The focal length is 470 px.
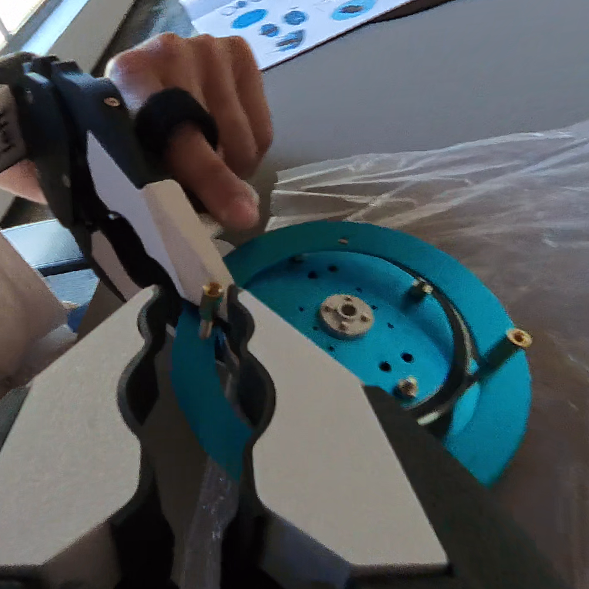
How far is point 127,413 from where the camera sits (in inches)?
3.28

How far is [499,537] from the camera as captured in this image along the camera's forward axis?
0.231ft

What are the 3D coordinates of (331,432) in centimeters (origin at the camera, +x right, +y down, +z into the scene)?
(0.6, 2.5, 8.4)

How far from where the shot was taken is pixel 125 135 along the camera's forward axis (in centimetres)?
17.7

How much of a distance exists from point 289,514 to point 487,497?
31mm

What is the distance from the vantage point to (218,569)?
0.535 feet

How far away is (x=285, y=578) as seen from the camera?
69 mm

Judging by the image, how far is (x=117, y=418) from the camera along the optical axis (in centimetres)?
7.9

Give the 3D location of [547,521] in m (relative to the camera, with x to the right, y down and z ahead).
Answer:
(0.077, 0.073, 0.162)

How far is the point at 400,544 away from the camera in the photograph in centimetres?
6.6

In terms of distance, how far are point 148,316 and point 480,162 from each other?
236 mm

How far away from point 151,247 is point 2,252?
0.830 feet

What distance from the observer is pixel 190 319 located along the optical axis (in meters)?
0.178

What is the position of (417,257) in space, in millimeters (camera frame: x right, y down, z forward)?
(47, -13, 209)

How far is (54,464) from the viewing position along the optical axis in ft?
0.226
